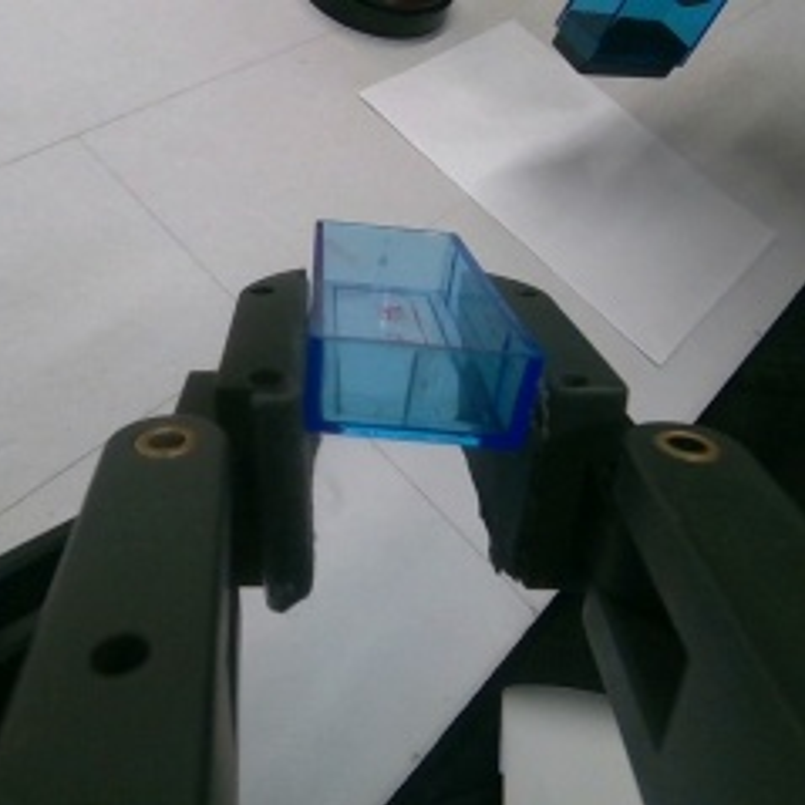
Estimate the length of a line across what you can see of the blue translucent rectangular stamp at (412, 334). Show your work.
Actual size ≈ 2.9 cm
Opposite edges: (311, 325), (536, 346)
Apparent size = sqrt((536 - 311)^2 + (346 - 325)^2) = 226 px
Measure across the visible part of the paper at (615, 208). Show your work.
Actual size ≈ 14.7 cm
Opposite edges: (445, 54), (717, 301)
Apparent size = sqrt((717 - 445)^2 + (301 - 54)^2) = 367 px
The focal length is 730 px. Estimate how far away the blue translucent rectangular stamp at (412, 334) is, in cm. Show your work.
Distance from the camera = focal length * actual size / apparent size = 730 * 2.9 / 226 = 9.4 cm
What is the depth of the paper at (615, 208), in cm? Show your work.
Distance from the camera = focal length * actual size / apparent size = 730 * 14.7 / 367 = 29.2 cm
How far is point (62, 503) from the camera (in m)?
0.176
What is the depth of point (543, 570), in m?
0.095
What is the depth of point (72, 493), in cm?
17.8
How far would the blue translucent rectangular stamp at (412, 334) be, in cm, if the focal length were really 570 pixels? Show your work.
Distance from the camera = focal length * actual size / apparent size = 570 * 2.9 / 226 = 7.3 cm
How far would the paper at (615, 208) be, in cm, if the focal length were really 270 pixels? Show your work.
Distance from the camera = focal length * actual size / apparent size = 270 * 14.7 / 367 = 10.8 cm
